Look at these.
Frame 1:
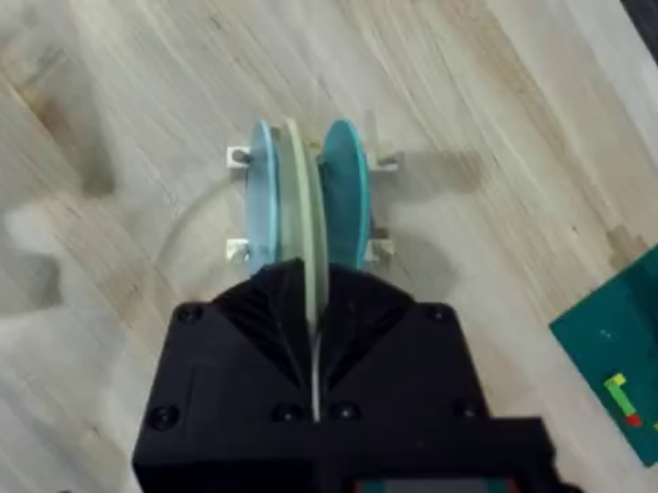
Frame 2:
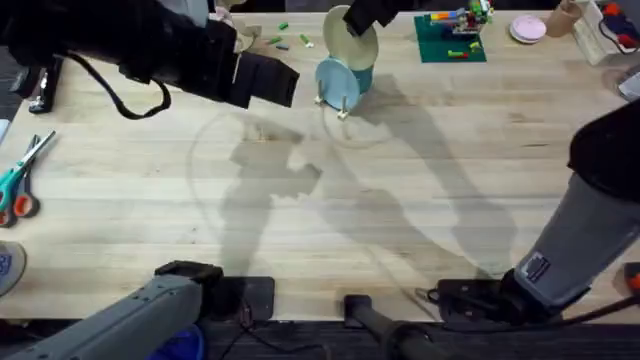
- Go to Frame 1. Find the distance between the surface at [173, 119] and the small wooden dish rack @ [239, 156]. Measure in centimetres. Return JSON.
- {"value_cm": 5.7}
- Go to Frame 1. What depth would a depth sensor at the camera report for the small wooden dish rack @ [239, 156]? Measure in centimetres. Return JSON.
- {"value_cm": 36.3}
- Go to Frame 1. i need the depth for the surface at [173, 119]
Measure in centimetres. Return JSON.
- {"value_cm": 36.6}
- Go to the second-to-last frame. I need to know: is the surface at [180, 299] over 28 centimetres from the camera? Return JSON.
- {"value": true}
